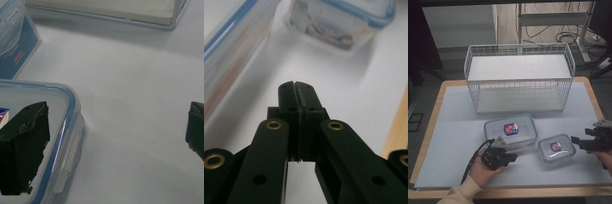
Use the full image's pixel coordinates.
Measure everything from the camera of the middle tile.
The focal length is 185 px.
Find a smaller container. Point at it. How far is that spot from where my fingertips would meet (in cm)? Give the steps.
Where the fingertips would meet: at (298, 112), depth ≈ 11.2 cm
Smaller container: at (343, 20), depth ≈ 15.3 cm
Ahead = object depth - fingertip depth = 15.3 - 11.2 = 4.1 cm
Right of the fingertips ≈ 4.2 cm
Down from the fingertips ≈ -7.5 cm
Straight-line distance = √(ahead² + right² + down²) = √(4.1² + 4.2² + (-7.5)²) = 9.5 cm
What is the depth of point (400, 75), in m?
0.20
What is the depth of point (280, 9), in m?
0.20
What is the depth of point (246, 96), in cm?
15.0
